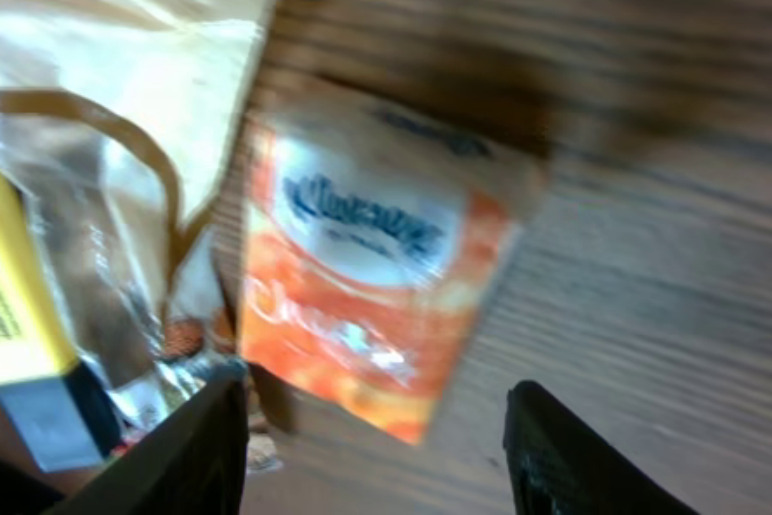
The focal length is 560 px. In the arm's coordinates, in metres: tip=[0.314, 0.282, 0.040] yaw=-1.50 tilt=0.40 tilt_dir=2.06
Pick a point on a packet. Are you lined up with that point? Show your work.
Packet: pixel (392, 200)
Going straight down, the gripper lands at: (417, 326)
Offset right in the picture ≈ -0.006 m
Offset up in the picture ≈ 0.028 m
Picture right, in the arm's axes = (cos(yaw), sin(yaw)) = (cos(-1.50), sin(-1.50)) = (0.071, -0.997)
Picture up, in the arm's axes = (-sin(yaw), cos(yaw)) = (0.997, 0.071)
Move = offset right * picture right + offset up * picture up = -0.006 * (0.071, -0.997) + 0.028 * (0.997, 0.071) = (0.027, 0.008) m
Goal = tip + move = (0.314, 0.282) + (0.027, 0.008) = (0.341, 0.290) m
Distance to move = sqrt(0.027^2 + 0.008^2) = 0.028 m
Lined up (within 0.02 m)? 0.028 >= 0.02, so no
